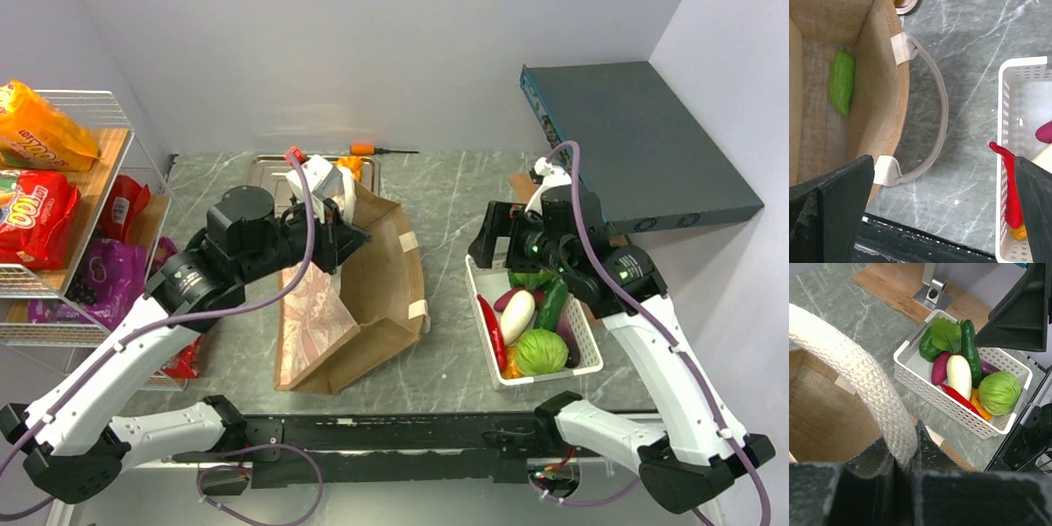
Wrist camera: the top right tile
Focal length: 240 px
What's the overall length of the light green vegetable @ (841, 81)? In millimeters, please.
It measures roughly 127 mm.

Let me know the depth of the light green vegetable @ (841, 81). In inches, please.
Estimated at 18.7 in.

